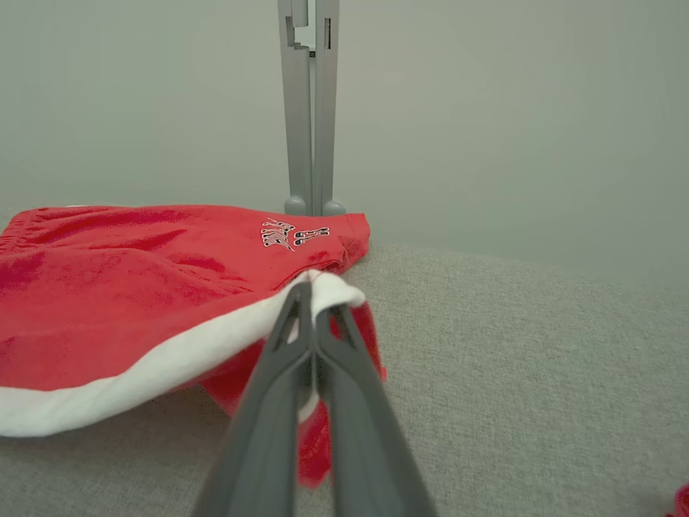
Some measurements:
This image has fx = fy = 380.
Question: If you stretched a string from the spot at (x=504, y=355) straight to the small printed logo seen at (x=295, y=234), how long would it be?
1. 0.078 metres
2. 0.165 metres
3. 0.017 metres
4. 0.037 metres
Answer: 2.

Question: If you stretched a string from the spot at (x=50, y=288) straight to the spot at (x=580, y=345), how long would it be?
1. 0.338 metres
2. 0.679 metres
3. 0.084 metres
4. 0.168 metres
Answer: 1.

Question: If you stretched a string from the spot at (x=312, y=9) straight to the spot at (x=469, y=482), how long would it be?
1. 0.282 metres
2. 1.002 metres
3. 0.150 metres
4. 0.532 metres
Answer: 4.

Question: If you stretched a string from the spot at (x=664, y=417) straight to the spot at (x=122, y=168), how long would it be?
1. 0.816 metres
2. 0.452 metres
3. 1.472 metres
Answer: 1.

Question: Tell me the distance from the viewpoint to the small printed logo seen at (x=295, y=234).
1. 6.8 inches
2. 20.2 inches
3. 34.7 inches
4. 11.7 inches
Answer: 4.

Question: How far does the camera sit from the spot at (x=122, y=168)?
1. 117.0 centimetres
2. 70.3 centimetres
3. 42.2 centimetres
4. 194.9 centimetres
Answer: 2.

